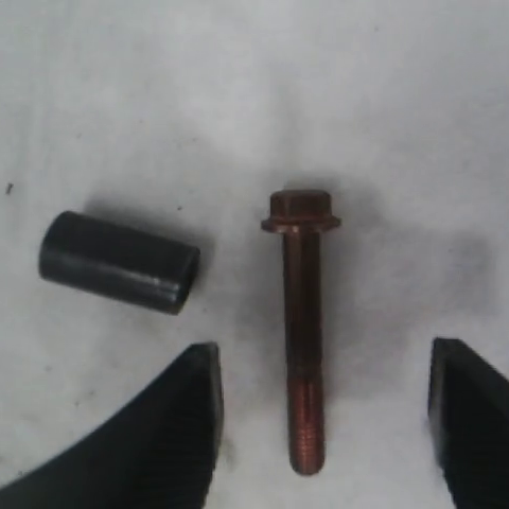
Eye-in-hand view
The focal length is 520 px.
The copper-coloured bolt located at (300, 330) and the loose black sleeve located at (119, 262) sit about 1.8 inches from each other.
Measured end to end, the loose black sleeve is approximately 1.4 inches.
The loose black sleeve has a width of 0.7 inches.
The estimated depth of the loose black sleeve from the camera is 5.0 inches.
